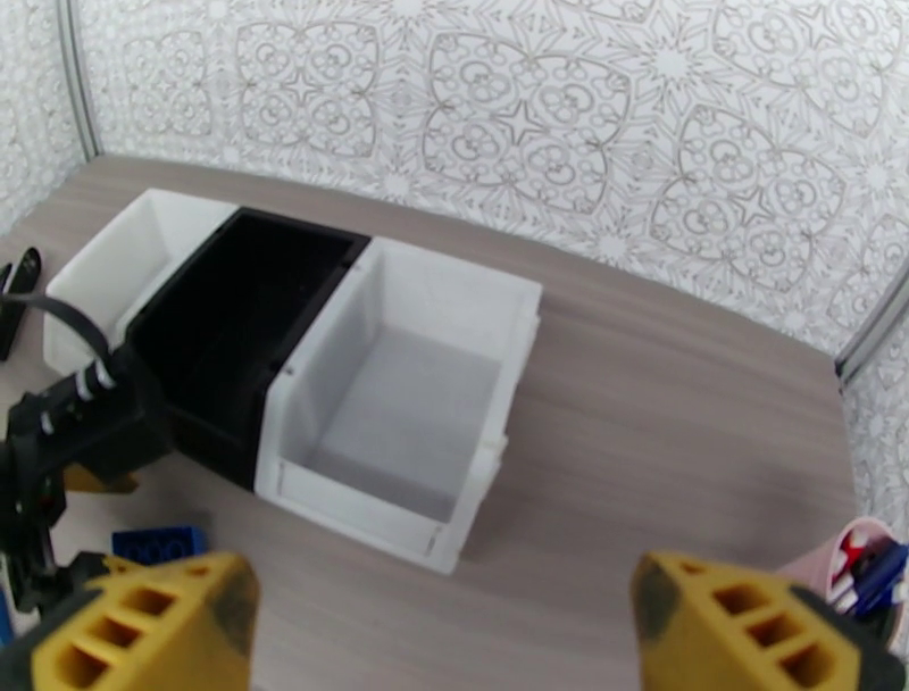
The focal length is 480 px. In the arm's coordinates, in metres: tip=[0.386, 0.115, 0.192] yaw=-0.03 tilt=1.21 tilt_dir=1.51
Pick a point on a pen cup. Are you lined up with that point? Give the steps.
Pen cup: at (812, 567)
Going straight down, the gripper lands at: (432, 652)
Offset right in the image: about 0.196 m
Offset up in the image: about 0.002 m
Image right, in the arm's axes = (cos(yaw), sin(yaw)) = (cos(-0.03), sin(-0.03)) = (1.000, -0.030)
Image up, in the arm's axes = (-sin(yaw), cos(yaw)) = (0.030, 1.000)
Move = offset right * image right + offset up * image up = 0.196 * (1.000, -0.030) + 0.002 * (0.030, 1.000) = (0.196, -0.004) m
New position = tip + move = (0.386, 0.115) + (0.196, -0.004) = (0.582, 0.111) m
Distance to move = sqrt(0.196^2 + (-0.004)^2) = 0.196 m
Lined up (within 0.02 m)? 0.196 >= 0.02, so no
